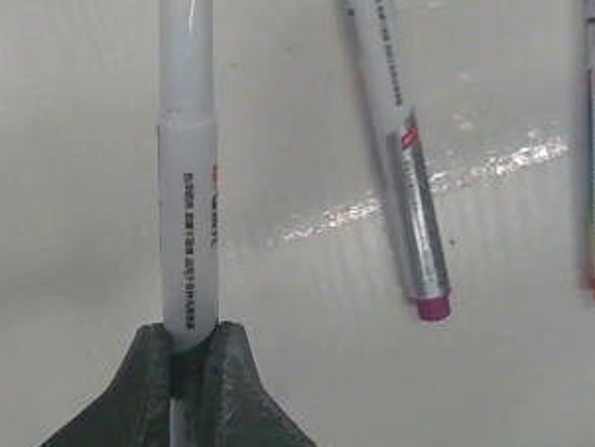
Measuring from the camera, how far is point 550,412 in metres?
0.229

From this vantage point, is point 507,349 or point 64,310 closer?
point 64,310

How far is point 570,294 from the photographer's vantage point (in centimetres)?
21.8

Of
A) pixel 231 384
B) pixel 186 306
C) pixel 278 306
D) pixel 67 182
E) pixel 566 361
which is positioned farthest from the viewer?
pixel 566 361

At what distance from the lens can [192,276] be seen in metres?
0.127

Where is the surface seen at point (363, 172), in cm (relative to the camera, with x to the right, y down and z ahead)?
(1.6, -1.3, 19.5)

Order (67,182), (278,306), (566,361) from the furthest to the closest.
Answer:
(566,361) → (278,306) → (67,182)

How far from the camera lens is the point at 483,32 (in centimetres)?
19.0

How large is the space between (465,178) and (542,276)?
0.123 feet

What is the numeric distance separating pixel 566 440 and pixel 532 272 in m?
0.057

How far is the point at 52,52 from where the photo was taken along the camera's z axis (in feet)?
0.562

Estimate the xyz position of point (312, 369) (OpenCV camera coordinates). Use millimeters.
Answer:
(4, 39, 209)

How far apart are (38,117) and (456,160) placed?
0.104 m

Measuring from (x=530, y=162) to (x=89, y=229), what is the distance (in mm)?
114

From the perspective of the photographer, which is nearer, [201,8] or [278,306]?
[201,8]

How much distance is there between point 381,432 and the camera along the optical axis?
8.65 inches

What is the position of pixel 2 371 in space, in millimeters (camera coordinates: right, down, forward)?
(-76, 38, 192)

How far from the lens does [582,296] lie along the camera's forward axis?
219mm

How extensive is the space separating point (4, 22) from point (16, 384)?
0.092 m

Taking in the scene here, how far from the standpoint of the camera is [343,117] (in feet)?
0.622

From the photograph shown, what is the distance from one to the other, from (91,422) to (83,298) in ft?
0.334

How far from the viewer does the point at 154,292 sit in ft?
0.635
